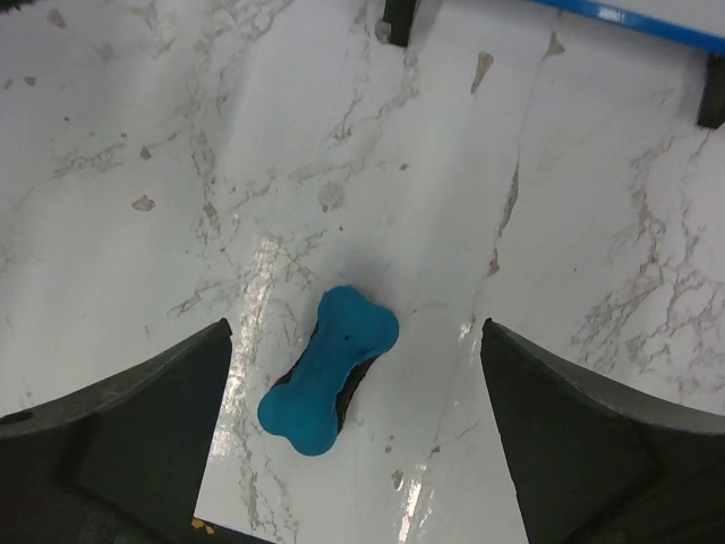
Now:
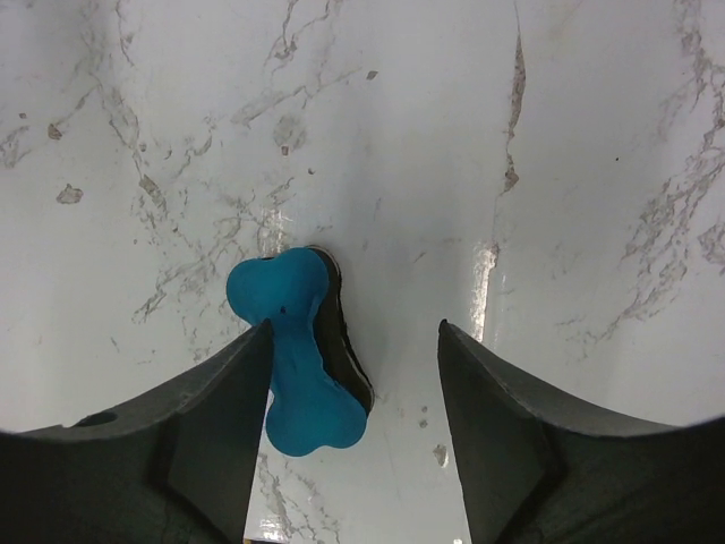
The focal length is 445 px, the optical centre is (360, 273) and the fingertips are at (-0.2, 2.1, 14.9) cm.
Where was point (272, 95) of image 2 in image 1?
[324, 165]
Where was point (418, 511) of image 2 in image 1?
[368, 526]
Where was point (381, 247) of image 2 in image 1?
[384, 298]
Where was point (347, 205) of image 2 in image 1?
[364, 260]
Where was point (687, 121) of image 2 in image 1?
[629, 253]
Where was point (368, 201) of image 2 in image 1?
[381, 261]
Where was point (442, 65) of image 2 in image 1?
[458, 172]
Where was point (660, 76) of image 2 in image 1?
[614, 216]
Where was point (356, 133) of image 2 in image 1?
[383, 207]
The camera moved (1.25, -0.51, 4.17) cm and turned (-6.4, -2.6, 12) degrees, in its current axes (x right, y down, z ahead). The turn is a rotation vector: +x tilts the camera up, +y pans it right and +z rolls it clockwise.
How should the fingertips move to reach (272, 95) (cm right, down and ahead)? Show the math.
In image 1: (324, 165)
Lens distortion: small
With the camera's turn undone = (324, 165) rotated by (6.4, 2.6, -12) degrees = (316, 120)
Parallax in x = 316 − 272 = 44 px
Pixels from centre = 316 − 360 = -44 px
Depth = (focal length × move right − pixels from centre × move ahead) / parallax = (445 × 1.25 − (-44) × 4.17) / 44 = (556.25 − (-183.48)) / 44 = 739.73 / 44 = 16.8 cm
Right of the camera = (x − centre x) × depth / focal length = (272 − 360) × 16.8 / 445 = -3.3 cm
Down from the camera = (y − centre y) × depth / focal length = (95 − 273) × 16.8 / 445 = -6.7 cm
From the fingertips = (right, down, depth) − fingertips = (-3.3, -6.7, 16.8) − (-0.2, 2.1, 14.9) = (-3.1, -8.8, 1.9) cm
Would the fingertips close on that exact spot? no
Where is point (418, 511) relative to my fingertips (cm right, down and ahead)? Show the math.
In image 1: (368, 526)
Lens distortion: small
With the camera's turn undone = (368, 526) rotated by (6.4, 2.6, -12) degrees = (432, 456)
Parallax in y = 456 − 511 = -55 px
Pixels from centre = 456 − 273 = 183 px
Depth = (focal length × move down − pixels from centre × move ahead) / parallax = (445 × (-0.51) − 183 × 4.17) / (-55) = (-226.95 − 763.11) / (-55) = -990.06 / (-55) = 18.0 cm
Right of the camera ≈ 2.4 cm
Down from the camera ≈ 9.8 cm
From the fingertips = (right, down, depth) − fingertips = (2.4, 9.8, 18.0) − (-0.2, 2.1, 14.9) = (2.6, 7.7, 3.1) cm
Would the fingertips close on that exact spot? no
